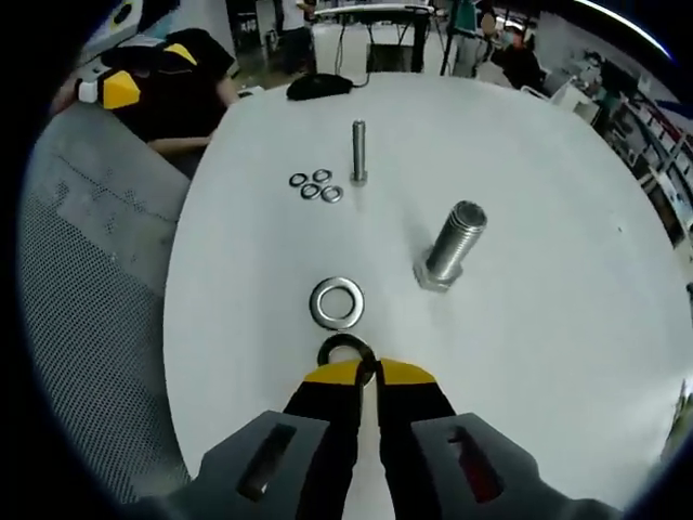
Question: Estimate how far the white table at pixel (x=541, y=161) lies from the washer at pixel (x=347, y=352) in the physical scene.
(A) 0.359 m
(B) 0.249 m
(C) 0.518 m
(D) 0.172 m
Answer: (A) 0.359 m

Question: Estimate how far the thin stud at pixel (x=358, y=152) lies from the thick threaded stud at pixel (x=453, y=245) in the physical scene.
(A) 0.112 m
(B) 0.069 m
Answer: (A) 0.112 m

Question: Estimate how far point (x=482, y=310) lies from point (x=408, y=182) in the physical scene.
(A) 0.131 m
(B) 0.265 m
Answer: (A) 0.131 m

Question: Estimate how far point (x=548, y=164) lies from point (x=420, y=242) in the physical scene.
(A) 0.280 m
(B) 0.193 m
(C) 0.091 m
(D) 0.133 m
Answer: (A) 0.280 m

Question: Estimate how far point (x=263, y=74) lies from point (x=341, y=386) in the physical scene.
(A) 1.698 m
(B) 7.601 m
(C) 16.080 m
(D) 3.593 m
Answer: (D) 3.593 m

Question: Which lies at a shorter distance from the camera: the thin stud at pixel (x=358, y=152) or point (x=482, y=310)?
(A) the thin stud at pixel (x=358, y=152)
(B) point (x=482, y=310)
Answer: (B) point (x=482, y=310)

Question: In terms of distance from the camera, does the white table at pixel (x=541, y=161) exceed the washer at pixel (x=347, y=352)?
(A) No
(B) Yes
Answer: (B) Yes

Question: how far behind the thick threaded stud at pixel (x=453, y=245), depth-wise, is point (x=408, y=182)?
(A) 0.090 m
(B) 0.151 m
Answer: (A) 0.090 m

